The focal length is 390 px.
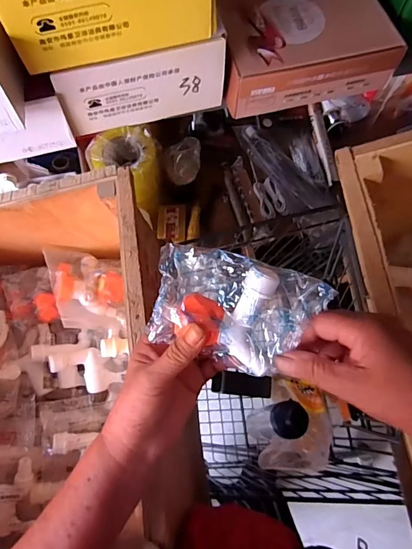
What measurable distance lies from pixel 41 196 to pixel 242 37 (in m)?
0.289

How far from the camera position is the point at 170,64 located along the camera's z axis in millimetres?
377

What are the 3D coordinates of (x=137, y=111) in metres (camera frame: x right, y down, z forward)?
(-0.076, -0.180, 0.422)

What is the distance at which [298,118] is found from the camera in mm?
1022

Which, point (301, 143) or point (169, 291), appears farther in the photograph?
point (301, 143)

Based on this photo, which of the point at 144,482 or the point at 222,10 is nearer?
the point at 144,482

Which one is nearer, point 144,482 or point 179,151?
point 144,482

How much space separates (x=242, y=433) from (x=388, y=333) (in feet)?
2.305

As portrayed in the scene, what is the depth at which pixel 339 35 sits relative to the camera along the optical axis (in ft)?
1.369

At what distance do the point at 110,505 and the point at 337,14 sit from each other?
53.0 centimetres

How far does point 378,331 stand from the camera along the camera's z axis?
276 mm

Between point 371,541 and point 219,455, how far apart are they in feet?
2.337

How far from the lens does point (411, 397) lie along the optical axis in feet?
0.838

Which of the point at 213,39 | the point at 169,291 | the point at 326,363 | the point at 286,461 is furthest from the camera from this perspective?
the point at 286,461

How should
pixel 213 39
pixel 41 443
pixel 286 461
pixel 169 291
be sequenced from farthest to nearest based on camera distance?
pixel 286 461, pixel 41 443, pixel 213 39, pixel 169 291

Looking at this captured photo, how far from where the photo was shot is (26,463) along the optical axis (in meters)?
0.499

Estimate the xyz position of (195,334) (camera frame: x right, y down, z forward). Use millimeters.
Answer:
(-9, 46, 301)

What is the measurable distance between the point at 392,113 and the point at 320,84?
2.383 feet

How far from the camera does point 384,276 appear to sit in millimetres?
375

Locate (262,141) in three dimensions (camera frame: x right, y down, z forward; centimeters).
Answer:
(14.2, -33.9, 98.9)

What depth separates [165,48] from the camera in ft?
1.180

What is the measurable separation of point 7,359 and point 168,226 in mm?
465

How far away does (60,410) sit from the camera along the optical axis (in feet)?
1.722
